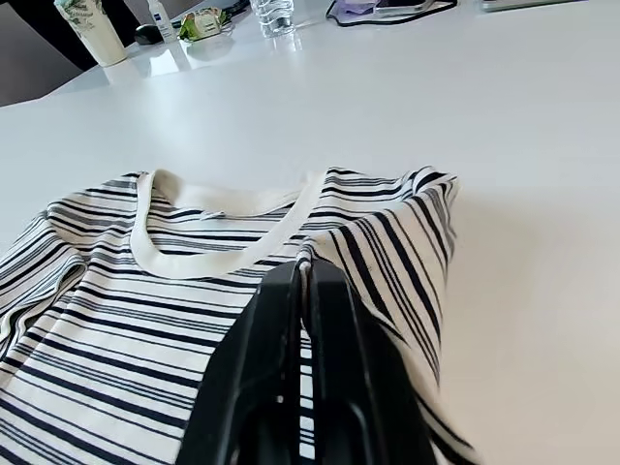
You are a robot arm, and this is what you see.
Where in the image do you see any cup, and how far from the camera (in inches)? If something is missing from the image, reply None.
x=80, y=28, 26 inches
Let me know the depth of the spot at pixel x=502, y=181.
Approx. 8 inches.
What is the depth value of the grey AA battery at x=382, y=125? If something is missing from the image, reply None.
None
